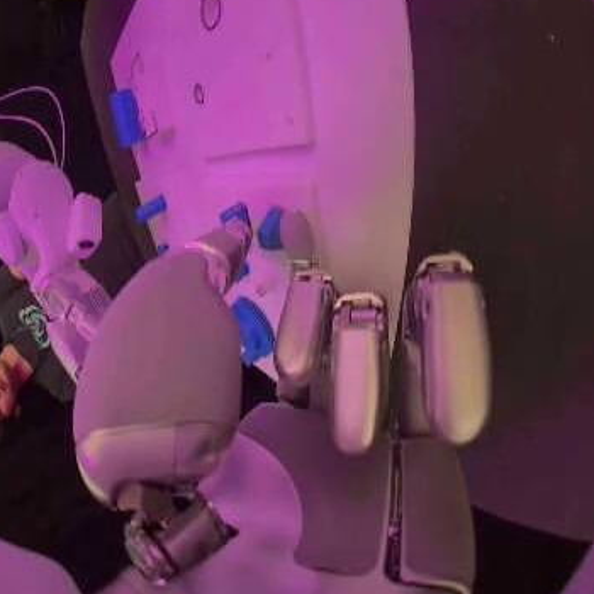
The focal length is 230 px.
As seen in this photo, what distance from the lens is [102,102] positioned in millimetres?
277

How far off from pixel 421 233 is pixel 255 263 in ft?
0.39

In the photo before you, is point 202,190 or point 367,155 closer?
point 367,155

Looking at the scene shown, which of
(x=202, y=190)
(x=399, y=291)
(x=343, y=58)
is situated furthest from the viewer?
(x=202, y=190)

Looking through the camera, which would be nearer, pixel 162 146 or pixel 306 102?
pixel 306 102

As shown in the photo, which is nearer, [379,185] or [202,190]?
[379,185]

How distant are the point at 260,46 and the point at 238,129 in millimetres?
45

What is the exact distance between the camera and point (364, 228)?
0.382ft

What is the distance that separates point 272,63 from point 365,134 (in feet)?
0.19

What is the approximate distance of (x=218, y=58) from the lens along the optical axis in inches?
4.14

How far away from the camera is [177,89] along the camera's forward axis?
0.14 meters

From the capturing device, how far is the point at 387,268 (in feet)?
0.39

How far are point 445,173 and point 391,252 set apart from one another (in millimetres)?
42

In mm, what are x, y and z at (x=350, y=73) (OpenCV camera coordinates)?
(27, -79, 83)

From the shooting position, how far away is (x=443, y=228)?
0.09 metres

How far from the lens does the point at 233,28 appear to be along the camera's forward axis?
9.0cm

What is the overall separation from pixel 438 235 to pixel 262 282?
5.08 inches

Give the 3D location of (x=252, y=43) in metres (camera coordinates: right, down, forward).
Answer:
(-0.021, -0.109, 0.091)

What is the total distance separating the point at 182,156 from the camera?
0.583ft

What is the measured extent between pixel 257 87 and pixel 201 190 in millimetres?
101

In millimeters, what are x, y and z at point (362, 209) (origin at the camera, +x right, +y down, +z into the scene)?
(34, -36, 113)

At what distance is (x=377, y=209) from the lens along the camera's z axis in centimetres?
10.8

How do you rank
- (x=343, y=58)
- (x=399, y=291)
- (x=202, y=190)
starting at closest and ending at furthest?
(x=343, y=58), (x=399, y=291), (x=202, y=190)
